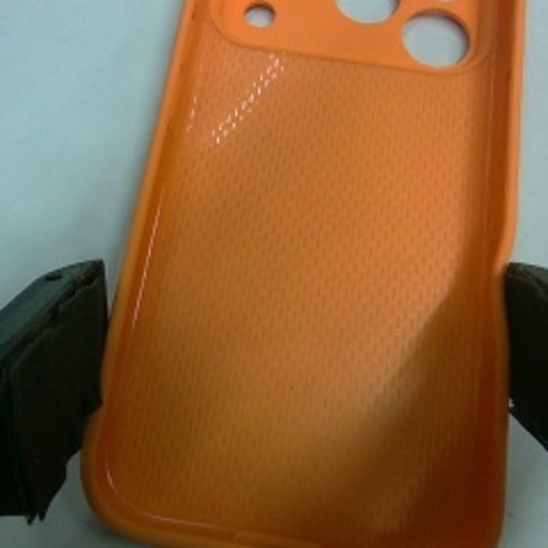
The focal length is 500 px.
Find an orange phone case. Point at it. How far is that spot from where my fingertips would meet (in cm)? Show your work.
Where the fingertips would meet: pixel (298, 307), depth ≈ 11.4 cm
Orange phone case: pixel (300, 421), depth ≈ 8.6 cm
Forward = object depth - fingertip depth = 8.6 - 11.4 = -2.8 cm
Right of the fingertips ≈ -0.2 cm
Down from the fingertips ≈ 1.8 cm
Distance = √(forward² + right² + down²) = √((-2.8)² + (-0.2)² + 1.8²) = 3.3 cm
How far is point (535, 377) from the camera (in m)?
0.079
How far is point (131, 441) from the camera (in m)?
0.086
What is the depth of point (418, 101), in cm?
10.7
